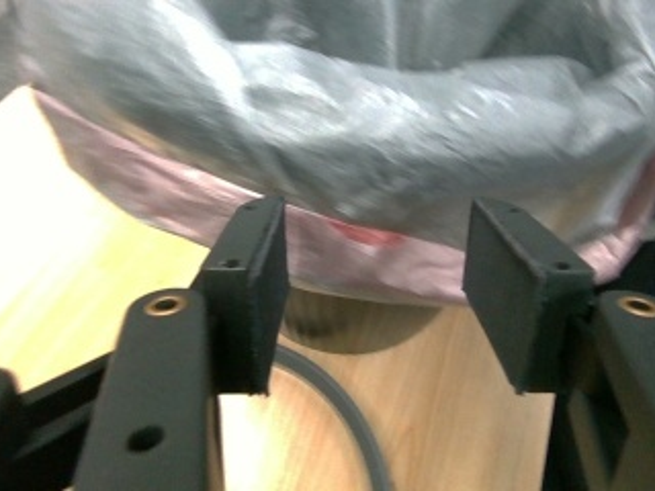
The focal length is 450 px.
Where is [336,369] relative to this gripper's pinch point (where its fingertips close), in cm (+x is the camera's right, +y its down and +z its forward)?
(-0.3, 10.2, 24.2)

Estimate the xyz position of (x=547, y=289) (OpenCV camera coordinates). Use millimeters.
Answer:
(38, 8, 75)

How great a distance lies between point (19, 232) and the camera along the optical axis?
409 millimetres

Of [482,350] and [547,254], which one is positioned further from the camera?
[482,350]

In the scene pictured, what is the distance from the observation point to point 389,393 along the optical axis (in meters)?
0.340

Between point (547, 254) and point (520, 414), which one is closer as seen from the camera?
point (547, 254)

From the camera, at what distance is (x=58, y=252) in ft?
1.310

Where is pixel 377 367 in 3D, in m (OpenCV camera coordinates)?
(0.040, 0.096, 0.349)

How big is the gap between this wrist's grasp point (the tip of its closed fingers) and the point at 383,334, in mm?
235

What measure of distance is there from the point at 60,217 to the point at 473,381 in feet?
1.278

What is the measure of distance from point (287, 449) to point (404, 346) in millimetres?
117

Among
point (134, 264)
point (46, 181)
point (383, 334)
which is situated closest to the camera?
point (383, 334)

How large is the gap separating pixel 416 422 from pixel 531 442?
87mm

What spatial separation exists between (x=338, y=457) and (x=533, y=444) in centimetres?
14.6

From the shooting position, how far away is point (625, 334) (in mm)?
63

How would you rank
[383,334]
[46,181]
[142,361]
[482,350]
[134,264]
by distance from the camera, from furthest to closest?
[46,181] → [134,264] → [482,350] → [383,334] → [142,361]

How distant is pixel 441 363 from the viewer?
1.151 ft

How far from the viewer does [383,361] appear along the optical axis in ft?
1.153

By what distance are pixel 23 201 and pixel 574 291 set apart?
1.574 ft

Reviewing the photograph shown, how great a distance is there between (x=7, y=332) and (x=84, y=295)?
61 mm

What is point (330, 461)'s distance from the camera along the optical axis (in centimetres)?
31.7

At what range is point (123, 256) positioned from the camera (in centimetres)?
39.7

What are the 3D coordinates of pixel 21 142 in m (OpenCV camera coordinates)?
(-0.306, -0.104, 0.461)

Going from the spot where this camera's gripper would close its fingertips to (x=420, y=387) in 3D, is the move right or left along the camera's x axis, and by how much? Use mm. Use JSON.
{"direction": "right", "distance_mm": 62}

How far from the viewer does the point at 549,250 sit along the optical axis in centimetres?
8.1

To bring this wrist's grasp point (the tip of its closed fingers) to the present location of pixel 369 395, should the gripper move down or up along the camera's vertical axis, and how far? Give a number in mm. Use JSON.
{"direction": "down", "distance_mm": 120}

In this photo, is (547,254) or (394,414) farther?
(394,414)
